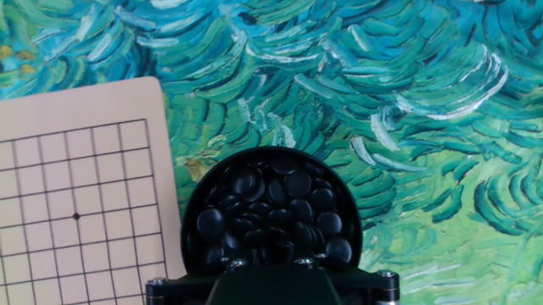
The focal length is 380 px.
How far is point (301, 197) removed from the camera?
0.285m

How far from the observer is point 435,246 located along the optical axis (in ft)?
1.041

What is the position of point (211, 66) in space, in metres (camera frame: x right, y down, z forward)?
(-0.053, -0.077, 0.322)

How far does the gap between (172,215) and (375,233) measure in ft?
0.558

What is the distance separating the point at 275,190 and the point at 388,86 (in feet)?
0.425

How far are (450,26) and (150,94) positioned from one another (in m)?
0.256

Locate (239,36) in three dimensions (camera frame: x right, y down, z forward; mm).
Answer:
(-29, -103, 322)

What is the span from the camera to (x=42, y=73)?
0.325 metres

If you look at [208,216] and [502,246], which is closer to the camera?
[208,216]

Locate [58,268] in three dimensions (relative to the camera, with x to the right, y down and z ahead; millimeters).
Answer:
(-182, 93, 324)

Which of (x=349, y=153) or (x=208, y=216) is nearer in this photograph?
(x=208, y=216)

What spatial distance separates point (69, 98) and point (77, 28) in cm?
6.0

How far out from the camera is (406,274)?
12.51 inches

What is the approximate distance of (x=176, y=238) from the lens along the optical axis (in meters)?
0.322

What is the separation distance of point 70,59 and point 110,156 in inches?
3.49

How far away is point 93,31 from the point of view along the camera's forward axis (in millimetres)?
325

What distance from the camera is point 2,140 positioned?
32.6cm

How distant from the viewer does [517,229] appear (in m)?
0.316

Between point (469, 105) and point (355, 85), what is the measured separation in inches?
3.72

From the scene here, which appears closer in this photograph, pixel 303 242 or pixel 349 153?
pixel 303 242

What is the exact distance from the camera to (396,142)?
0.318m
